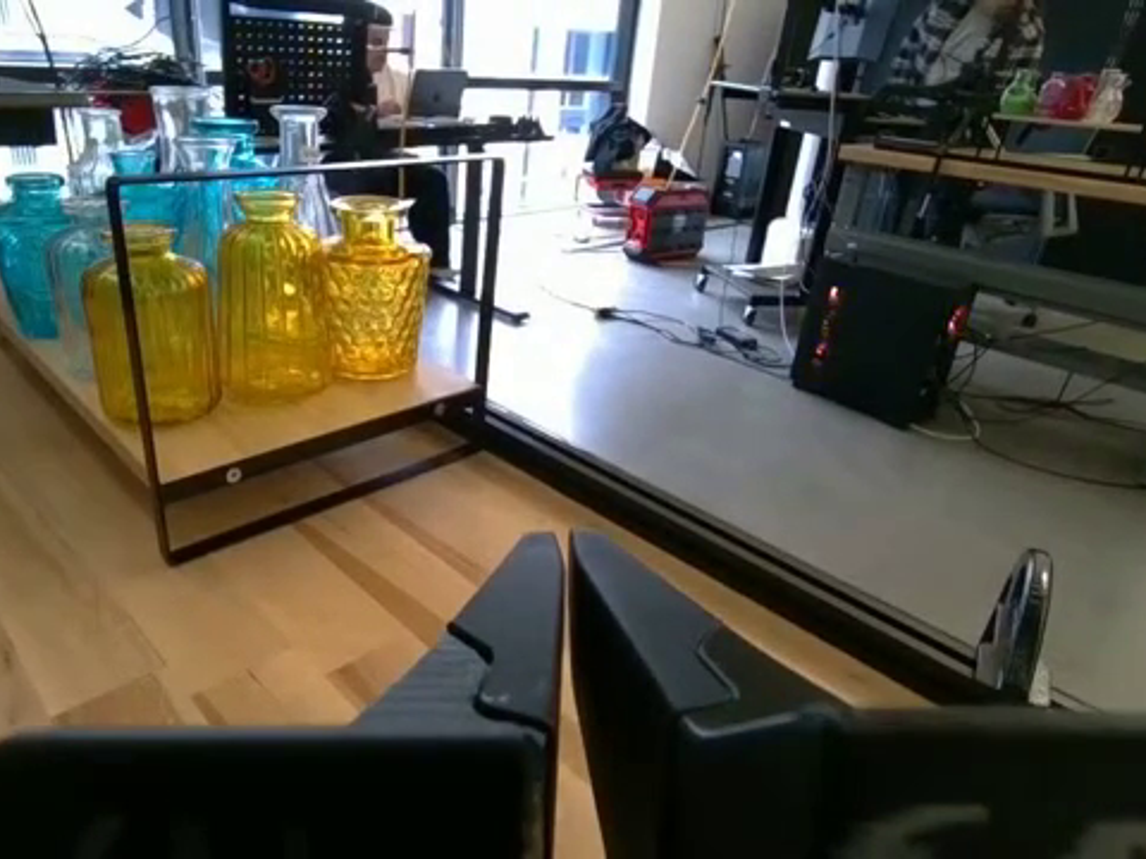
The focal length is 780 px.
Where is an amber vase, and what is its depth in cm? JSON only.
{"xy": [371, 266], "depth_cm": 44.6}
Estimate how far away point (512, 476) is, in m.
0.47
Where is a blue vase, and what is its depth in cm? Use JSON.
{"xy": [22, 223], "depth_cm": 47.6}
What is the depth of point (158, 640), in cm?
32.4
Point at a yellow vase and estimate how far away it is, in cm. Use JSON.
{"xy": [275, 361], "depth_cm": 43.0}
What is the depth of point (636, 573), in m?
0.09
